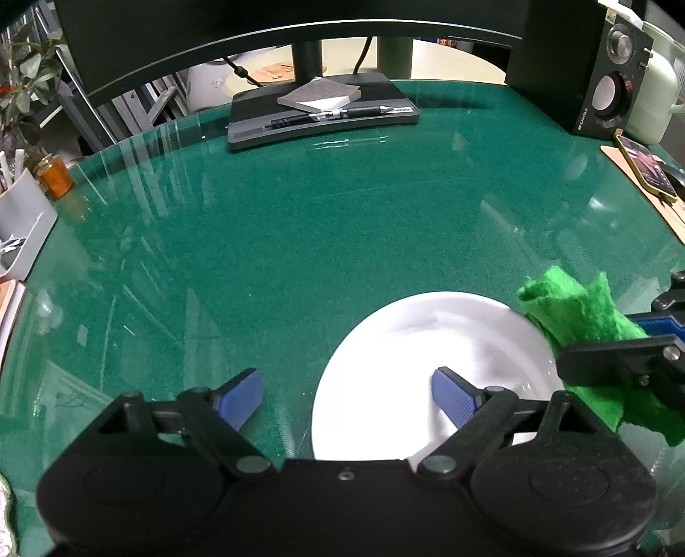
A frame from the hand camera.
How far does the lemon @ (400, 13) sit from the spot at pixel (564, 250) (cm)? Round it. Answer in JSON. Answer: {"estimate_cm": null}
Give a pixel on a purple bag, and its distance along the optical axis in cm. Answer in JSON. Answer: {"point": null, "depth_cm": null}
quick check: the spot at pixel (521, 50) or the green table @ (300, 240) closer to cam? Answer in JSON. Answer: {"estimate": "green table @ (300, 240)"}
